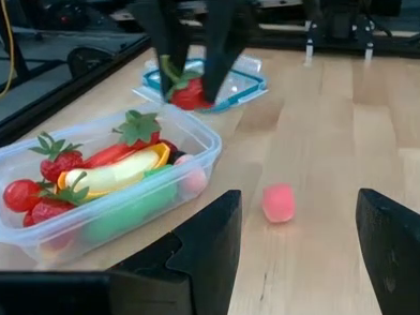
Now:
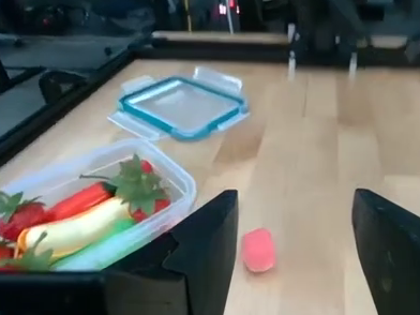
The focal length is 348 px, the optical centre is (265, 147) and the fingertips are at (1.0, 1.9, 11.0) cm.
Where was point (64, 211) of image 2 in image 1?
[99, 160]
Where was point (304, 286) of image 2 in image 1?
[321, 237]
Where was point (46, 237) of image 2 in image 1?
[84, 177]
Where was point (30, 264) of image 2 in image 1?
[69, 197]
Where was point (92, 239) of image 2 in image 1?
[124, 183]
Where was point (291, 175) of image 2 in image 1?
[309, 143]
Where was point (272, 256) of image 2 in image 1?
[292, 209]
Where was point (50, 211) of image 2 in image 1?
[86, 160]
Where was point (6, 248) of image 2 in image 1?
[45, 189]
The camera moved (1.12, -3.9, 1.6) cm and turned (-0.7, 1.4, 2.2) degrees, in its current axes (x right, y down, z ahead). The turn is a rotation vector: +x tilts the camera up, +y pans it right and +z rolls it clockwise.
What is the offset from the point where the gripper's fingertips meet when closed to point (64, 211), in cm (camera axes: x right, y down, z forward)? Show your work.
Same point in image 1: (99, 160)
Lens distortion: small
Corrected for the turn = (99, 160) rotated by (0.7, -1.4, -2.2) degrees = (89, 162)
Shift in y = 162 - 211 = -49 px
Pixels from centre = 162 - 147 = 15 px
Depth = (focal length × move down - pixels from centre × move ahead) / shift = (348 × (-3.9) - 15 × 1.6) / (-49) = (-1357.2 - 24) / (-49) = -1381.2 / (-49) = 28.2 cm
Right of the camera ≈ -16.4 cm
Down from the camera ≈ 5.3 cm
Offset = (right, down, depth) - fingertips = (-16.4, 5.3, 28.2) - (1.0, 1.9, 11.0) = (-17.4, 3.4, 17.2) cm
Between the fingers? no
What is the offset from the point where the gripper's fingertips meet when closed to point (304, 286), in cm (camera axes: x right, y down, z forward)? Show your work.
Same point in image 1: (321, 237)
Lens distortion: small
Corrected for the turn = (321, 237) rotated by (0.7, -1.4, -2.2) degrees = (315, 230)
Shift in y = 230 - 286 = -56 px
Pixels from centre = 230 - 147 = 83 px
Depth = (focal length × move down - pixels from centre × move ahead) / shift = (348 × (-3.9) - 83 × 1.6) / (-56) = (-1357.2 - 132.8) / (-56) = -1490 / (-56) = 26.6 cm
Right of the camera = (x - centre x) × depth / focal length = (304 - 265) × 26.6 / 348 = 3.0 cm
Down from the camera = (y - centre y) × depth / focal length = (286 - 147) × 26.6 / 348 = 10.6 cm
Offset = (right, down, depth) - fingertips = (3.0, 10.6, 26.6) - (1.0, 1.9, 11.0) = (2.0, 8.7, 15.6) cm
Between the fingers? no
